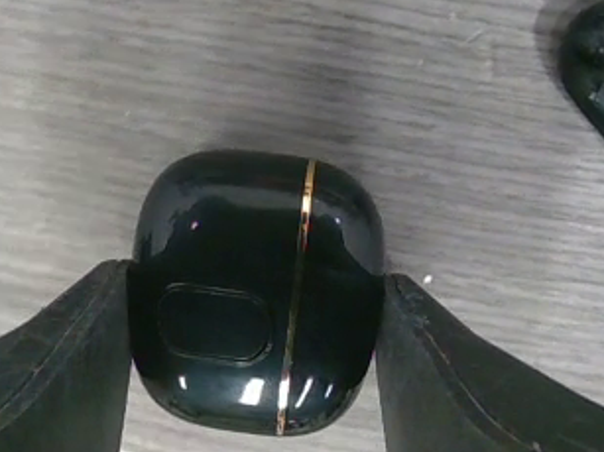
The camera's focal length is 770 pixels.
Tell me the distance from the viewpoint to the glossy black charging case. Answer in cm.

about 13 cm

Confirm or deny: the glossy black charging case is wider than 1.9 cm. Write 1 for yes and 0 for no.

1

